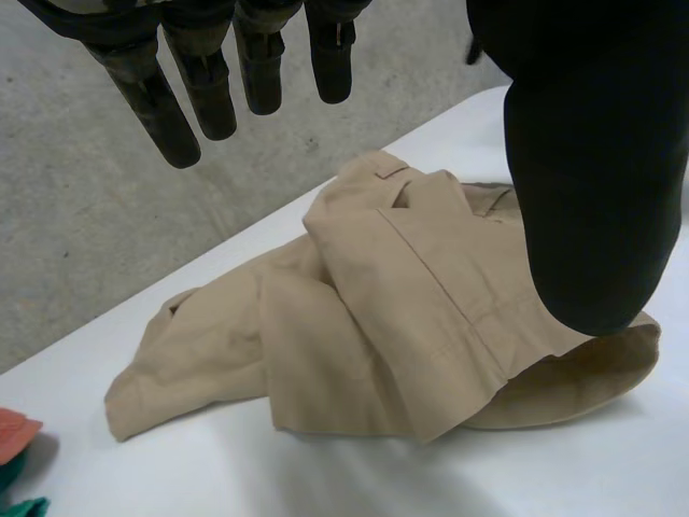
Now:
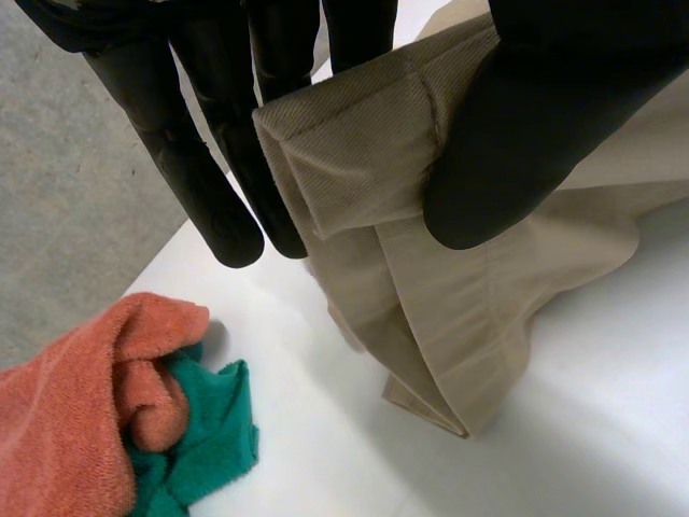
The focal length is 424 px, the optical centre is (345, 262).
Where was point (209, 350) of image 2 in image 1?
[29, 471]
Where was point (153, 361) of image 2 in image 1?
out of view
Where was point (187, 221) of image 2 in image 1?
[106, 313]
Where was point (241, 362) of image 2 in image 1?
[41, 501]
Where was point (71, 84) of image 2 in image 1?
[35, 165]
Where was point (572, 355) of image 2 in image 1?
out of view
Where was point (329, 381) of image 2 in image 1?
out of view
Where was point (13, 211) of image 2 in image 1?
out of view
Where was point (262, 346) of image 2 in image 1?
[76, 484]
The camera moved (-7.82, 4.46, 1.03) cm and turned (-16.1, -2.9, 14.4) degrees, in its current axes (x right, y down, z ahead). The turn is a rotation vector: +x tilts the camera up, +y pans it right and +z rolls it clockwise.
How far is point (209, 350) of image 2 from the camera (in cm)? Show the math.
In image 1: (29, 471)
Lens distortion: small
With the camera's turn undone = (29, 471) rotated by (16.1, 2.9, -14.4) degrees = (131, 392)
Shift in x = 131 - 209 = -78 px
Pixels from centre = 131 - 345 = -214 px
Depth = (focal length * move right - pixels from centre * move ahead) / shift = (424 * (-7.82) - (-214) * 1.03) / (-78) = (-3315.68 - (-220.42)) / (-78) = -3095.26 / (-78) = 39.7 cm
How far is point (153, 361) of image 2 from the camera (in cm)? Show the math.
In image 1: out of view, so can't triangulate
Depth ≈ 32.0 cm
